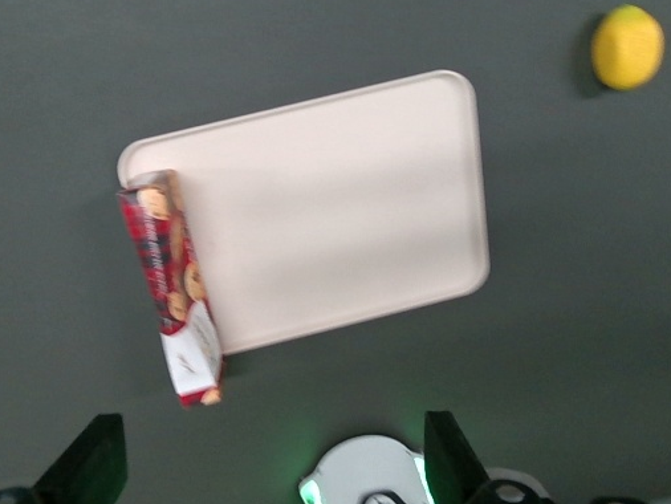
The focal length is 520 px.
Question: distance from pixel (497, 356) to pixel (451, 382)? Give it in centimeters.
Answer: 6.5

Question: What's the camera depth reading for pixel (181, 56)? Give it in centimeters.
Answer: 45.7

Question: I want the one farther from the camera, pixel (451, 382) or pixel (159, 173).
Answer: pixel (451, 382)

Question: Could you work out the distance between pixel (181, 56) and pixel (427, 244)? Give it in centimeters.
Answer: 31.5

